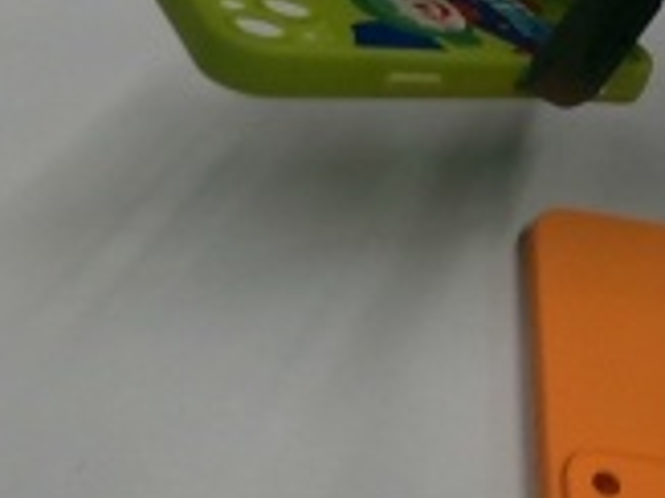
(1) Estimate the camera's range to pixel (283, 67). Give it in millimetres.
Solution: Estimated at 218 mm.
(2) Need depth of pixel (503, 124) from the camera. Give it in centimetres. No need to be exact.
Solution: It's about 37 cm away.
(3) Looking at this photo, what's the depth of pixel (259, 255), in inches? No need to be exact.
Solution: Around 12 in.
